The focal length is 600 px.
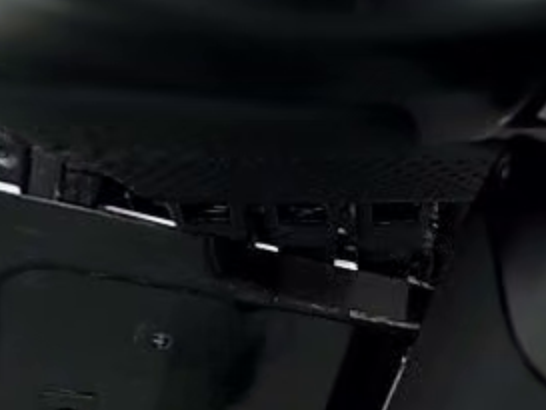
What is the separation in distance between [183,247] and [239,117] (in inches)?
3.46

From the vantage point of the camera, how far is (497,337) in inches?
2.35

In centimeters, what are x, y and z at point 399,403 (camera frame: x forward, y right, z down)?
(7.9, 1.7, 2.7)

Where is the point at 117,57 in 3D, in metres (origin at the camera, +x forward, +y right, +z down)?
(0.058, -0.013, -0.012)

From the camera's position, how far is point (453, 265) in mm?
71

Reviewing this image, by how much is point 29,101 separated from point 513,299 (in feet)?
0.167

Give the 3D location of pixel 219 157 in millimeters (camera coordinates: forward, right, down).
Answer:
(72, -6, -5)

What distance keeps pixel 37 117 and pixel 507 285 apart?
50 millimetres

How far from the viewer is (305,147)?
6.8 centimetres

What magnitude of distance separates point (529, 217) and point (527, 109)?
0.012 m

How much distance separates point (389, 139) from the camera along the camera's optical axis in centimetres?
6.7

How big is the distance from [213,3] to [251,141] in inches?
0.62

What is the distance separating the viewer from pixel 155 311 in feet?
0.529

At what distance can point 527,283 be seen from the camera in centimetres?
5.7

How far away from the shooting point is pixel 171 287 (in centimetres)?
15.5

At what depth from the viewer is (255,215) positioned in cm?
12.8

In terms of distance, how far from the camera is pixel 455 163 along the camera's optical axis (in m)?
0.076

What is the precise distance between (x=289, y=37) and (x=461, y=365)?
0.126ft
